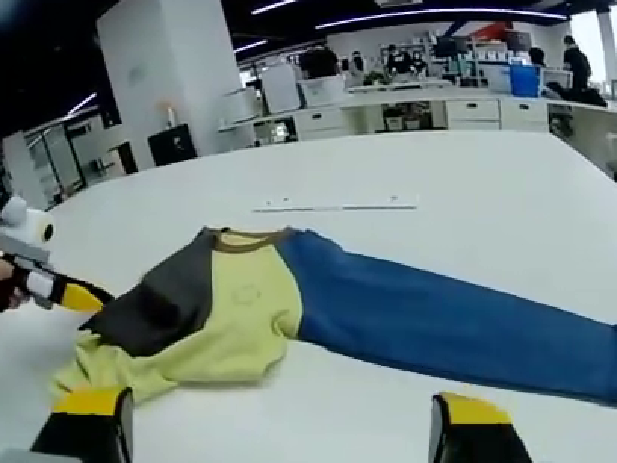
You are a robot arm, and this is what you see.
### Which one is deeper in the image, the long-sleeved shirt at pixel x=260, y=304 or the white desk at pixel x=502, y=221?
the white desk

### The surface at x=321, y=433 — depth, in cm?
around 18.3 centimeters

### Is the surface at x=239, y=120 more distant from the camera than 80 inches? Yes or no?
yes

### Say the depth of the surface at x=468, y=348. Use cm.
around 21.9 centimeters

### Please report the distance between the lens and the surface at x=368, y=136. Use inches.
around 39.8 inches

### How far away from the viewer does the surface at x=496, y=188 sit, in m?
around 0.483 meters

